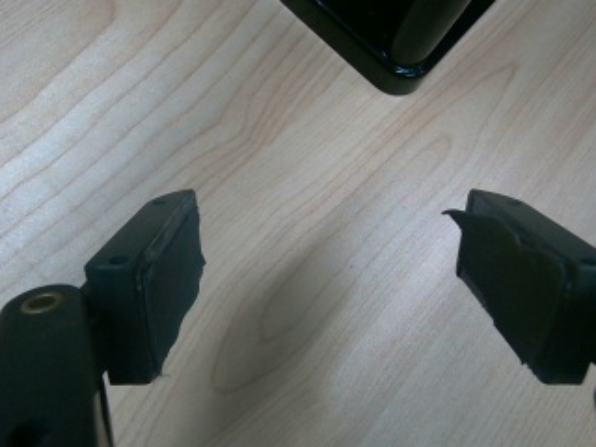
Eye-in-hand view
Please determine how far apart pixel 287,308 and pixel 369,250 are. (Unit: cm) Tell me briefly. Approximately 3.6 centimeters.
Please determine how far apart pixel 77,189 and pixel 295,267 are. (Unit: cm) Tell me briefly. Approximately 7.7 centimeters.
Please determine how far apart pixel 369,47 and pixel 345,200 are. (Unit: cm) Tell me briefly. Approximately 5.7 centimeters.
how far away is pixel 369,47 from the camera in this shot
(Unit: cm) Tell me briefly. Maybe 14.9 centimeters.
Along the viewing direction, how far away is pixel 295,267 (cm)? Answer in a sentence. It's 14.1 centimeters away.
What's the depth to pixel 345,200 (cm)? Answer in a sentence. Pixel 345,200 sits about 14.8 centimeters away.
